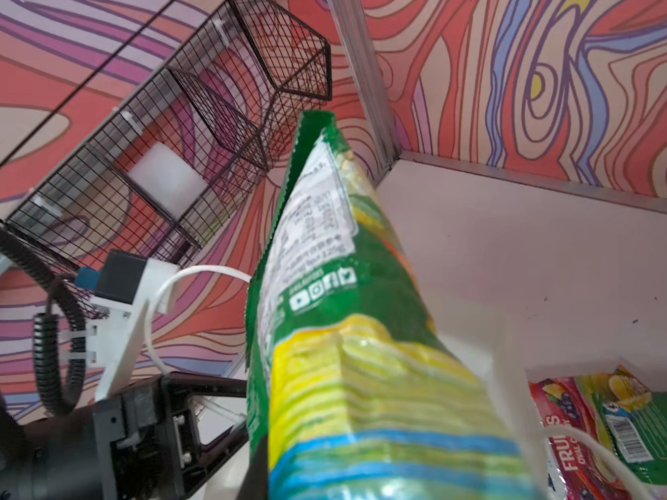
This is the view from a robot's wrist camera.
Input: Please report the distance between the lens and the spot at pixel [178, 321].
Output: 53.6 centimetres from the camera.
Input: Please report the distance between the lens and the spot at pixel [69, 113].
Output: 34.7 centimetres from the camera.
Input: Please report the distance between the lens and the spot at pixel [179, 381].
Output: 19.4 centimetres from the camera.
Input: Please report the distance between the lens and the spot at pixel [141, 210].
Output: 42.8 centimetres from the camera.
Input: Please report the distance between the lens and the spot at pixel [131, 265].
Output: 19.9 centimetres from the camera.
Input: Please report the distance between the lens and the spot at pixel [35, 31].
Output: 31.1 centimetres from the camera.
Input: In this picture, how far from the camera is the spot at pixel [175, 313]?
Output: Depth: 52.9 centimetres.
